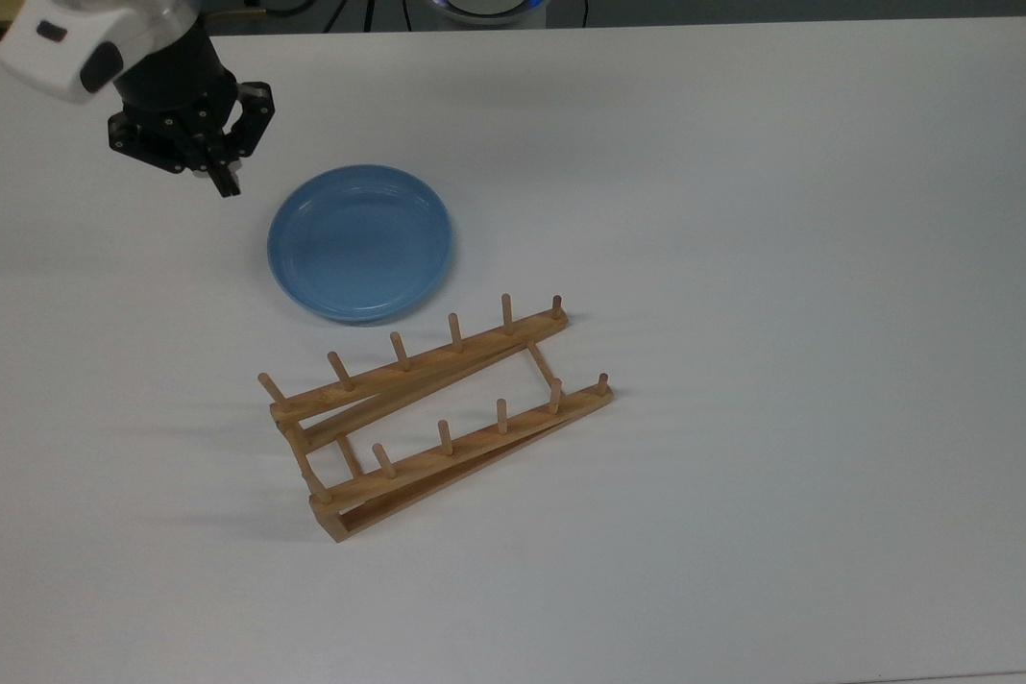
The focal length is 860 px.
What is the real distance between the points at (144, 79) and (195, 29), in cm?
4.9
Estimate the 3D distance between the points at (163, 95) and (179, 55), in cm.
3.4
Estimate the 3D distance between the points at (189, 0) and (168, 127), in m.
0.113
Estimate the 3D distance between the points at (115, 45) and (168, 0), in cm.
4.4
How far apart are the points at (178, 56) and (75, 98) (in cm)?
7.9
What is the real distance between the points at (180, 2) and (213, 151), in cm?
15.0
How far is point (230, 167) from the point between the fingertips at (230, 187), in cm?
3.3
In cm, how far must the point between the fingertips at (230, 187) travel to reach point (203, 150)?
4.7
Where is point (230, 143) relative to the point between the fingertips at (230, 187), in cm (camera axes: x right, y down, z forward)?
1.7, -2.8, -4.5
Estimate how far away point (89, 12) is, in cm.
52.6
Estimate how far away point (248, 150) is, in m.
0.695
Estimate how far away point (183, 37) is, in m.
0.585
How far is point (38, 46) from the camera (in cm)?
52.6
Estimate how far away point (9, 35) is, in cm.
53.2
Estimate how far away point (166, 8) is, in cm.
54.7
